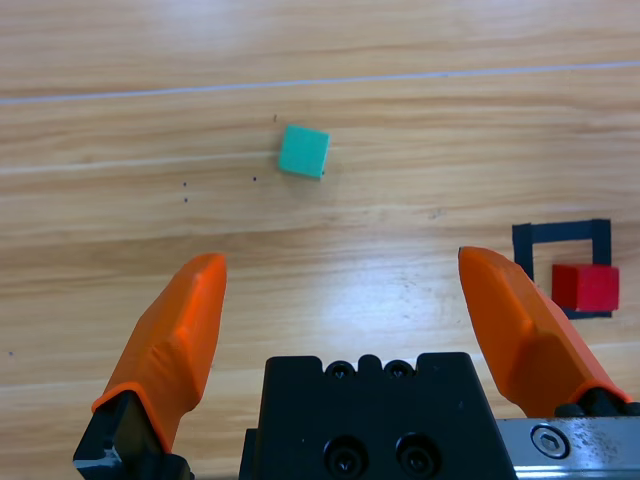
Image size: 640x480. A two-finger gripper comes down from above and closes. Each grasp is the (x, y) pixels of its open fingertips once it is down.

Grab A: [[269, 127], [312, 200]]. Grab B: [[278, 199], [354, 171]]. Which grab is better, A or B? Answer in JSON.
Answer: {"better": "A", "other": "slips"}

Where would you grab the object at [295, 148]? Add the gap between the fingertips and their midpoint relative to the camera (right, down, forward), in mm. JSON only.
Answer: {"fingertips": [[272, 149], [336, 163]], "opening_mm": 62, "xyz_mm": [-14, -83, 379]}

